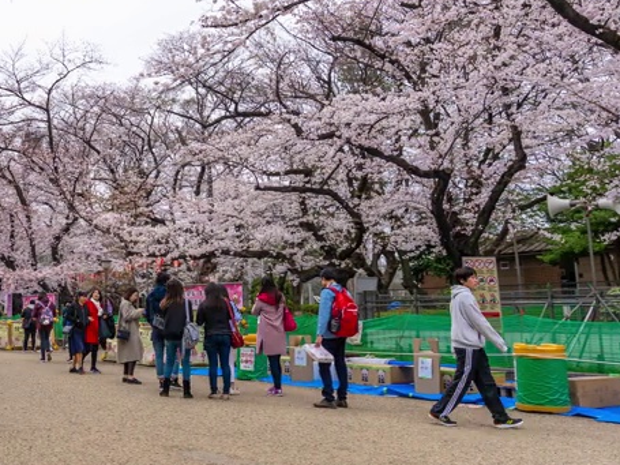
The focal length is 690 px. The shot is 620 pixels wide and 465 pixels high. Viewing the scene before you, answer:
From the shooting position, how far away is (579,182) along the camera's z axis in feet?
91.7

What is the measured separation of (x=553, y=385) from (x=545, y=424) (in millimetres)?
894

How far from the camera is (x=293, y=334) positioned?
13373mm

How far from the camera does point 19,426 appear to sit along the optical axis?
6708mm

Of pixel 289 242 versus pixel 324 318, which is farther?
pixel 289 242

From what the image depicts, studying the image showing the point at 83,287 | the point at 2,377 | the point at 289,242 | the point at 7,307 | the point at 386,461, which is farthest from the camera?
the point at 83,287

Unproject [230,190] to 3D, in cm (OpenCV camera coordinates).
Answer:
(-258, -138, 2244)

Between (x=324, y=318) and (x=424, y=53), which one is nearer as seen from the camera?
(x=324, y=318)

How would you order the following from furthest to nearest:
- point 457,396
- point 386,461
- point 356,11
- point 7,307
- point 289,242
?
point 7,307
point 289,242
point 356,11
point 457,396
point 386,461

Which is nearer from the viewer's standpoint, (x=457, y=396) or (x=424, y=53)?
(x=457, y=396)

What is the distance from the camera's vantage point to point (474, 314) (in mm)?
7249

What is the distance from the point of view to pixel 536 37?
13956mm

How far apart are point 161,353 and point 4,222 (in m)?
20.4

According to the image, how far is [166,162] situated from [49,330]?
11700 millimetres

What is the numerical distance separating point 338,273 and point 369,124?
734 cm

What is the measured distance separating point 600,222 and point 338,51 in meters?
19.3

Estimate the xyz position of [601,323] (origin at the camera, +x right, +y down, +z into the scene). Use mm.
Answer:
(4147, 1300, 10057)

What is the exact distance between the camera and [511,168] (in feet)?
51.5

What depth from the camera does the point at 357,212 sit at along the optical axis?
61.4 feet

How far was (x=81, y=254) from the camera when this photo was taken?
90.2 ft

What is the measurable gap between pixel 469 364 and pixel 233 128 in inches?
761

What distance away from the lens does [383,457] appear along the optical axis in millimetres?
5613

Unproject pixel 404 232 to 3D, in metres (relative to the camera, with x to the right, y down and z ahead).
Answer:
(2.78, 0.00, 20.68)
